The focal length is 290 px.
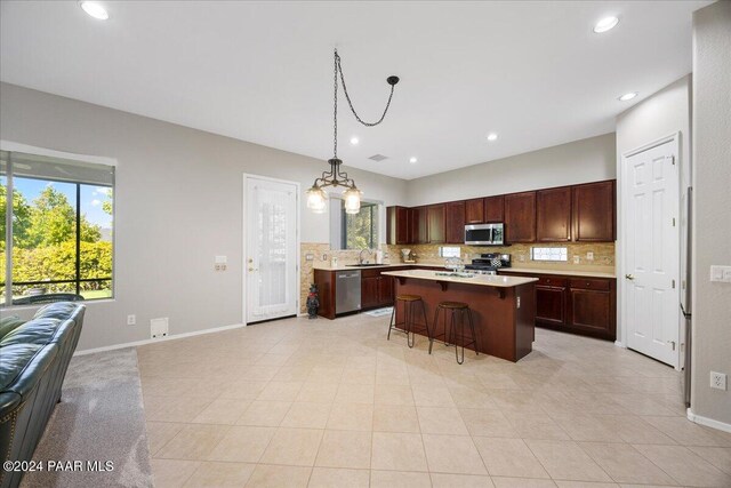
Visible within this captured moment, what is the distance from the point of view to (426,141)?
476 cm

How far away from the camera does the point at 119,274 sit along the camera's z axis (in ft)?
11.8

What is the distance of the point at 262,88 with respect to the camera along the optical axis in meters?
3.17

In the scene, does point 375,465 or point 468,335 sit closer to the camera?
point 375,465

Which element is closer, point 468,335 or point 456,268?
point 468,335

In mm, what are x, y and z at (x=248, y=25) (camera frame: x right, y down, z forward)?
(-927, -1727, 2285)

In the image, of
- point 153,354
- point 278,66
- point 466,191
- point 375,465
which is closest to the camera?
point 375,465

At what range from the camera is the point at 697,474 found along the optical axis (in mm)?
1639

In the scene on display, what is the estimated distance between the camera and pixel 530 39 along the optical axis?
2436 millimetres

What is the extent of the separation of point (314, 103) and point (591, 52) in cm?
279

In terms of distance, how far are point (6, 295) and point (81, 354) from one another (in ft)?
3.11

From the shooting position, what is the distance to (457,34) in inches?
93.9

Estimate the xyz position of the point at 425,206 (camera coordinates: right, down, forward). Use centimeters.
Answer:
(143, -90, 689)

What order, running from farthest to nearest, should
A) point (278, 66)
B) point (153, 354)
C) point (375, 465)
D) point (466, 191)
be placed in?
point (466, 191), point (153, 354), point (278, 66), point (375, 465)

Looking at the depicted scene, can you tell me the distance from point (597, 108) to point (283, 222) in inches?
190

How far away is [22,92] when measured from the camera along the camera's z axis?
3125 millimetres

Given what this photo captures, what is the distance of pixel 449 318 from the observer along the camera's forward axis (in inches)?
153

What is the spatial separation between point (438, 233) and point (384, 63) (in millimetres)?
4359

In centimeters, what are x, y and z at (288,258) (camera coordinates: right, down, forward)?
(-140, 27, 523)

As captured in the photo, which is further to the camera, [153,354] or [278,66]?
[153,354]

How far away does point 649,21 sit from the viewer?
7.39 ft

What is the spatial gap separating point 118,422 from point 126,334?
194cm

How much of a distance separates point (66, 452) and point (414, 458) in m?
2.18
